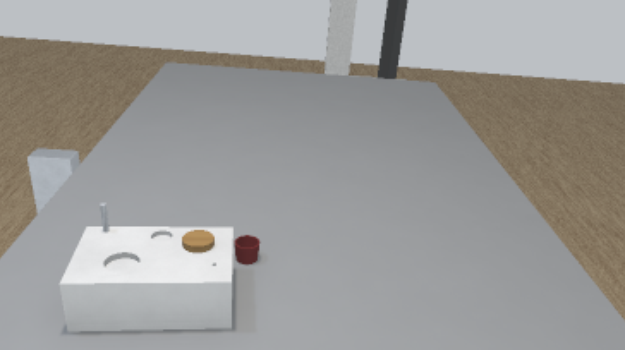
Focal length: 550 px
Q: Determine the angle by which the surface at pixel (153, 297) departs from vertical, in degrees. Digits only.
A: 0
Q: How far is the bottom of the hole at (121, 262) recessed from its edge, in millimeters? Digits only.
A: 7
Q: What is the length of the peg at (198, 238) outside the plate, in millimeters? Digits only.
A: 8
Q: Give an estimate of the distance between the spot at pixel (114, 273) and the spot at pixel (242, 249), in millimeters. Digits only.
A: 160
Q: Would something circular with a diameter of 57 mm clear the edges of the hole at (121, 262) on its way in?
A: no
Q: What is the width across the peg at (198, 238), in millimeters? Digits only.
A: 33
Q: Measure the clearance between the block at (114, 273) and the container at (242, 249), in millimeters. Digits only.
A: 13
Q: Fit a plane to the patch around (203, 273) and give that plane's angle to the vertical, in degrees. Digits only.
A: 89
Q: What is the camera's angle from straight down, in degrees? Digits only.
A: 65
